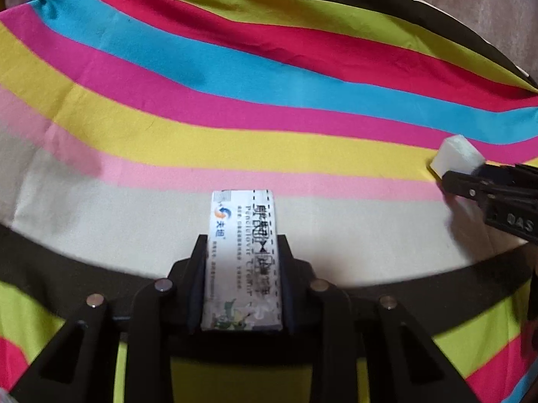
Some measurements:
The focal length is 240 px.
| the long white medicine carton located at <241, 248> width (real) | 3.3 cm. |
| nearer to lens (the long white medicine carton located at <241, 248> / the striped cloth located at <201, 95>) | The long white medicine carton. |
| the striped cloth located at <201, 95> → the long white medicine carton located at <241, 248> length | 14.6 cm. |
